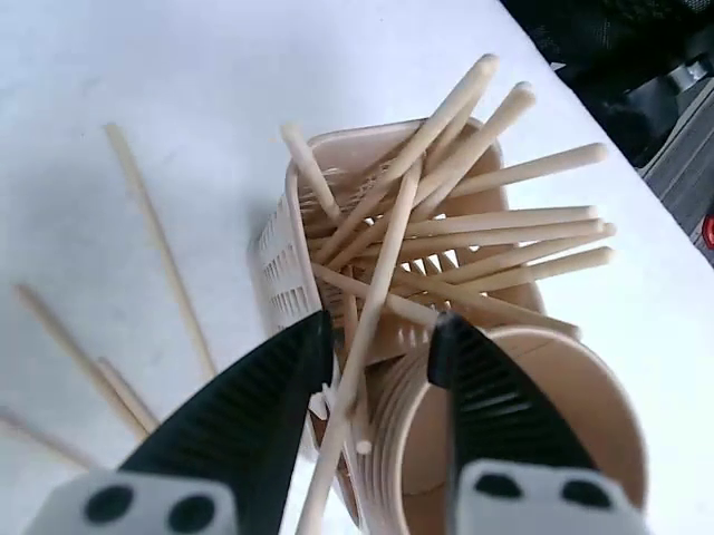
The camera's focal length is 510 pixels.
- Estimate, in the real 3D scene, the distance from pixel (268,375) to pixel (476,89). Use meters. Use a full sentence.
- The straight-line distance between pixel (268,375) and pixel (476,89) is 0.121m.
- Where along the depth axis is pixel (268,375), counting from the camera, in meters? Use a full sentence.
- From the lens, pixel (268,375) is about 0.111m away.
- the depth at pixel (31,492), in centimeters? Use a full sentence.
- Measured from the camera, pixel (31,492) is 26.1cm away.
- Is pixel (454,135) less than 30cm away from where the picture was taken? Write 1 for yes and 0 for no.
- 1
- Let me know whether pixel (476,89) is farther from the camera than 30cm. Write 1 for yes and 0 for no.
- 0
